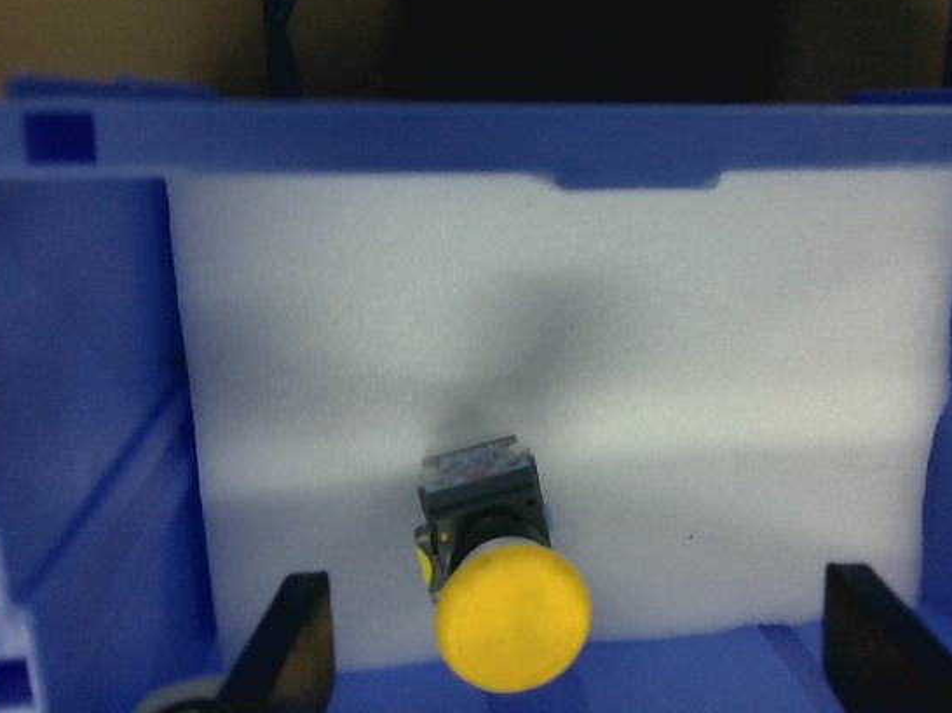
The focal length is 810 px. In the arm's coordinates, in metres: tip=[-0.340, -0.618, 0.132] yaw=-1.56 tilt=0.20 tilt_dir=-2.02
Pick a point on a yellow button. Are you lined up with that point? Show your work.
Yellow button: at (515, 607)
Spot straight below the gripper: (490, 406)
Gap right in the picture ≈ -0.006 m, ignoring height (the point only appears right of the landing spot because of the viewpoint)
Gap up in the picture ≈ -0.024 m
Picture right, in the arm's axes = (cos(yaw), sin(yaw)) = (cos(-1.56), sin(-1.56)) = (0.011, -1.000)
Picture up, in the arm's axes = (-sin(yaw), cos(yaw)) = (1.000, 0.011)
Move = gap right × picture right + gap up × picture up = -0.006 × (0.011, -1.000) + (-0.024) × (1.000, 0.011) = (-0.024, 0.006) m
Target = tip + move = (-0.340, -0.618) + (-0.024, 0.006) = (-0.364, -0.612) m
Distance to move = √((-0.024)² + 0.006²) = 0.025 m
Lined up (within 0.02 m)? 0.025 ≥ 0.02, so no
